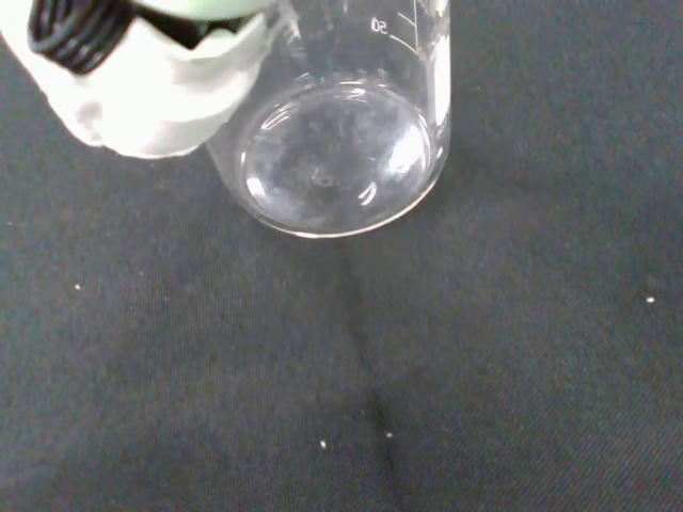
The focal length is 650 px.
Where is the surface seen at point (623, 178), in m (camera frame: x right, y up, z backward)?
(0.074, 0.021, -0.173)

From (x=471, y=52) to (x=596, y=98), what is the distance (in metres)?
0.043

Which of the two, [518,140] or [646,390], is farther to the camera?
[518,140]

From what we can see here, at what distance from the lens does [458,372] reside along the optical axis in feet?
0.469

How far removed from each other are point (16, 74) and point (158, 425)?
0.149 m

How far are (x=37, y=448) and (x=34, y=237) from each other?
0.206 ft

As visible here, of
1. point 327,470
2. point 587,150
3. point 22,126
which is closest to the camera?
point 327,470

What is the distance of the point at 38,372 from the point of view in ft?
0.499

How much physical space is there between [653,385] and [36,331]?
0.141 metres

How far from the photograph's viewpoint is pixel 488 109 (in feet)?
0.640

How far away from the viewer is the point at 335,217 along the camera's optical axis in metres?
0.160

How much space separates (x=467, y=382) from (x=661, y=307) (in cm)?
4.8

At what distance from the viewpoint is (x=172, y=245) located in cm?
17.2

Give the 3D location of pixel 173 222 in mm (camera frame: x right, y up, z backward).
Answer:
(-46, 9, -178)

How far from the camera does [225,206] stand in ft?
0.589

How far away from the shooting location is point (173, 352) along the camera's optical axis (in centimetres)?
15.2

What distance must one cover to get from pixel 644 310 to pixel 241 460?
0.095m

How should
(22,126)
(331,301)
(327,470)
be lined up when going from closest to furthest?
(327,470) → (331,301) → (22,126)

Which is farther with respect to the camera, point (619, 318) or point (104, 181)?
point (104, 181)

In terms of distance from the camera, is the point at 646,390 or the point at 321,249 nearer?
the point at 646,390

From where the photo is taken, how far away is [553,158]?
0.591 feet

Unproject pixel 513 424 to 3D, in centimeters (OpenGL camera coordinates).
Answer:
(3.5, -3.4, -13.5)

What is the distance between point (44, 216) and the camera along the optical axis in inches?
7.20
